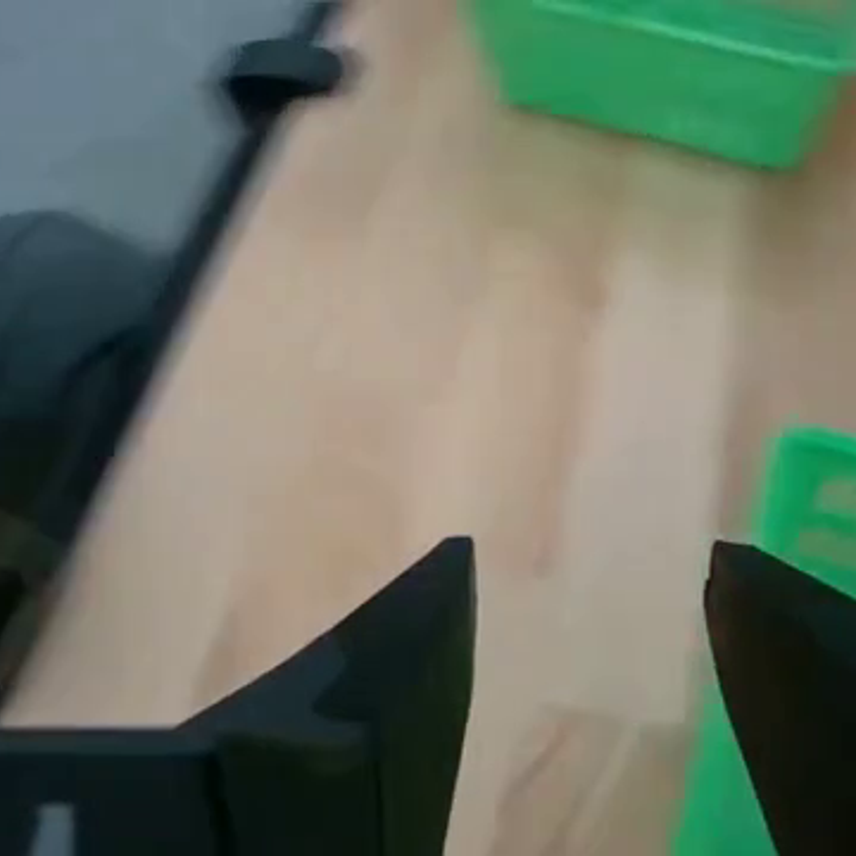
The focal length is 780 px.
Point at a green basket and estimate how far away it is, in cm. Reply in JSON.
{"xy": [709, 74], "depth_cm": 26.2}
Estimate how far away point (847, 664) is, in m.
0.070
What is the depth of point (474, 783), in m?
0.194
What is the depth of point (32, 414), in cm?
25.3
